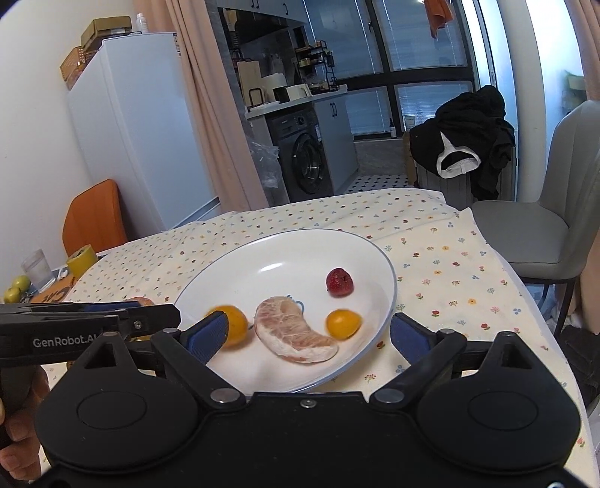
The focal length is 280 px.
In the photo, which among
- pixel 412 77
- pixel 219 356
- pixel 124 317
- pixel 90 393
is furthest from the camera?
pixel 412 77

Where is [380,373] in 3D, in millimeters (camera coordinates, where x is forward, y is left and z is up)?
(181, -52, -90)

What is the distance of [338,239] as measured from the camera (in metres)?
0.288

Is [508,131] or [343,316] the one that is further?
[508,131]

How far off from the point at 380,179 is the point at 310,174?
0.958m

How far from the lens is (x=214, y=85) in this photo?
3.519 feet

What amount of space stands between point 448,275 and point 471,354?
190 mm

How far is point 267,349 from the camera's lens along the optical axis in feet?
0.730

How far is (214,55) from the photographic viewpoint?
1.020m

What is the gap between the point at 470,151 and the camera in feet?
2.823

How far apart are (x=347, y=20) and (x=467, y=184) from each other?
2238mm

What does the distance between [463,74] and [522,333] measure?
8.424ft

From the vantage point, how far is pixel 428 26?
1721 mm

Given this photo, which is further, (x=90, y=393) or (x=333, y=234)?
(x=333, y=234)

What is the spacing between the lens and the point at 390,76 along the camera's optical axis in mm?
2160

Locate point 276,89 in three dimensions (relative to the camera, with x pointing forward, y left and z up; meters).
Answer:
(1.882, 0.245, 1.206)

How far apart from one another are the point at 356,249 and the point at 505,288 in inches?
5.96

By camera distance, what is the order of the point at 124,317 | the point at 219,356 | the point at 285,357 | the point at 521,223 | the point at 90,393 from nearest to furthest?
the point at 90,393, the point at 124,317, the point at 285,357, the point at 219,356, the point at 521,223

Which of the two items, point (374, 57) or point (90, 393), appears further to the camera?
point (374, 57)

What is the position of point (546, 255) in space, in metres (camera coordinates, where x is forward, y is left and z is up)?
(0.607, -0.707, -0.022)

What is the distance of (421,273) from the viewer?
0.259 metres

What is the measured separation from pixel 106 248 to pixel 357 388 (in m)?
1.236

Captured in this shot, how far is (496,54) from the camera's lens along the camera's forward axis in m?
1.012
